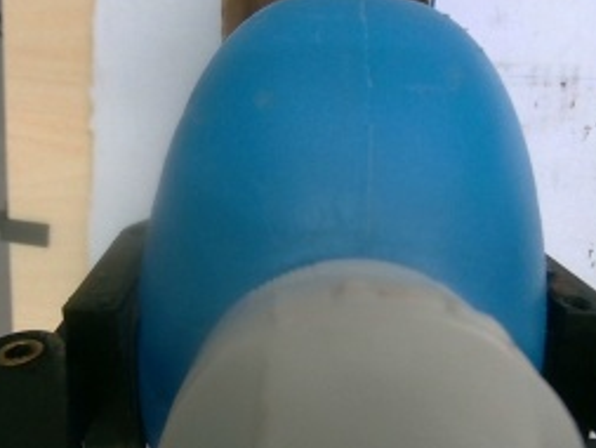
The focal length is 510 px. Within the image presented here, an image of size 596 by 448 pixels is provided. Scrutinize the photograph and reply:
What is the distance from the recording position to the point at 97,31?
1.340ft

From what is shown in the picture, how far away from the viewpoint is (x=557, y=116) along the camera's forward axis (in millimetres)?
414

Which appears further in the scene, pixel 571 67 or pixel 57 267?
pixel 57 267

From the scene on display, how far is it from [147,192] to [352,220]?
0.382 meters

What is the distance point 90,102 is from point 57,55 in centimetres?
4.8

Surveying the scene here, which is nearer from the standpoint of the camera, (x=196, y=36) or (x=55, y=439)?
(x=55, y=439)

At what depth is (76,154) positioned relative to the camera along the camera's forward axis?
433mm

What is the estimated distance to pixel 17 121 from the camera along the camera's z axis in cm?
43.0

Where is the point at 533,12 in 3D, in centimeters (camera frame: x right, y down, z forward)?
(17.9, -16.1, 40.0)

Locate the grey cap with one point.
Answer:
(371, 406)

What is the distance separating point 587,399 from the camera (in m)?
0.089

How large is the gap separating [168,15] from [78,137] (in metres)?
0.129

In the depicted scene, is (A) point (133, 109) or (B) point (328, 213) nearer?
(B) point (328, 213)

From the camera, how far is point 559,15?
1.314 ft

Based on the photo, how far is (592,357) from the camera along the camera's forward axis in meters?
0.087

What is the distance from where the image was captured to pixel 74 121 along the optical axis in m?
0.428

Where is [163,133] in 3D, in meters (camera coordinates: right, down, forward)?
(-0.113, -0.076, 0.420)
